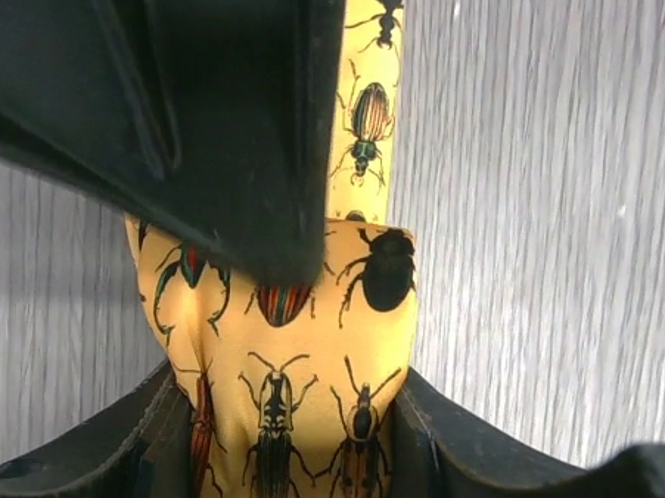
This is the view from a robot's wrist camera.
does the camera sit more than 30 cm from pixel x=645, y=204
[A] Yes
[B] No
B

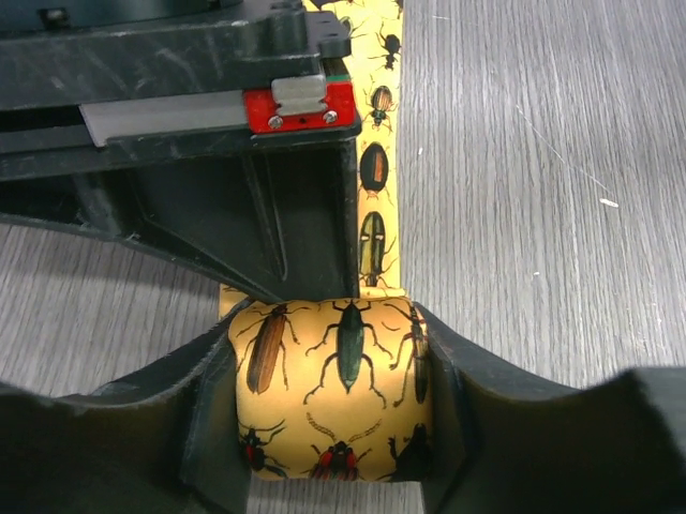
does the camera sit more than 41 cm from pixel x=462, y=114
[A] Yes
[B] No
B

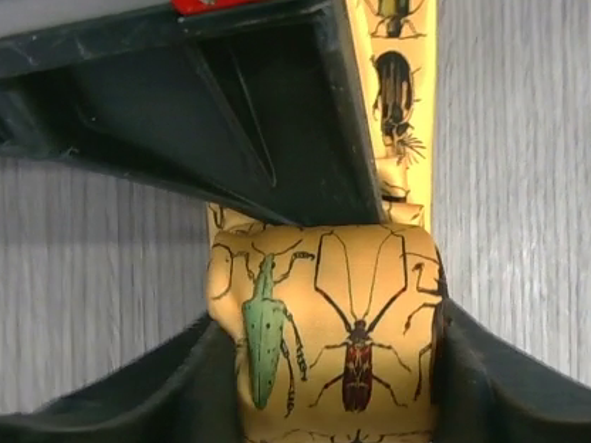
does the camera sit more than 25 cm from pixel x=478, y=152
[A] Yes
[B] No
B

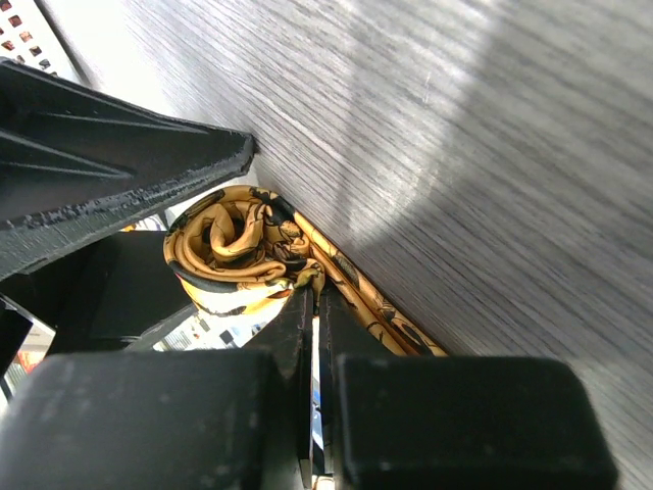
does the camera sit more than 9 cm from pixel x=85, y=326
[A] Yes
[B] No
A

